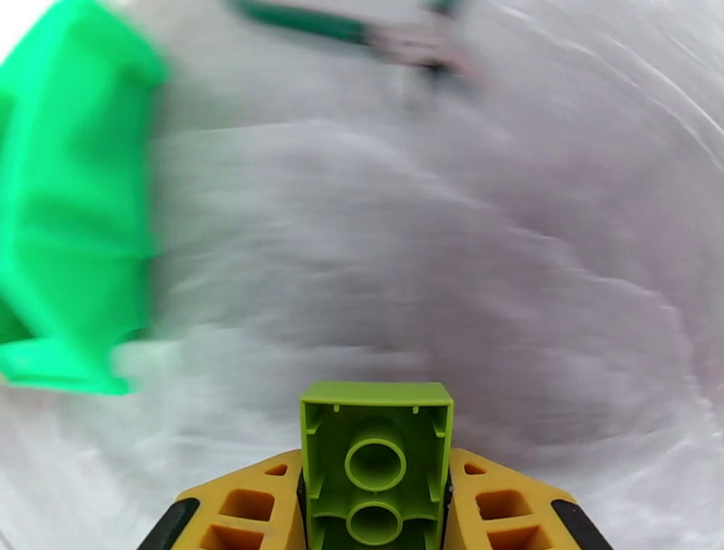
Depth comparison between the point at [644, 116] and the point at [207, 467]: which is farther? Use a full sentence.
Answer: In terms of distance to the camera, between the point at [644, 116] and the point at [207, 467] the larger belongs to the point at [207, 467].
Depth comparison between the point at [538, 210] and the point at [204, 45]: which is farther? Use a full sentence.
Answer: In terms of distance to the camera, between the point at [538, 210] and the point at [204, 45] the larger belongs to the point at [204, 45].
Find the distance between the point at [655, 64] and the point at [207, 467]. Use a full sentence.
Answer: The actual distance between the point at [655, 64] and the point at [207, 467] is close to 25.1 centimetres.
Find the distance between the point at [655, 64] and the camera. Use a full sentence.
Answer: In camera coordinates, the point at [655, 64] has a depth of 10.4 centimetres.
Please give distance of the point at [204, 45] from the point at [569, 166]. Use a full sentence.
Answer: distance from the point at [204, 45] to the point at [569, 166] is roughly 17.2 centimetres
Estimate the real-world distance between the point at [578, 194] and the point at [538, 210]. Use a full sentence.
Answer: From the point at [578, 194] to the point at [538, 210] it is 1.6 centimetres.
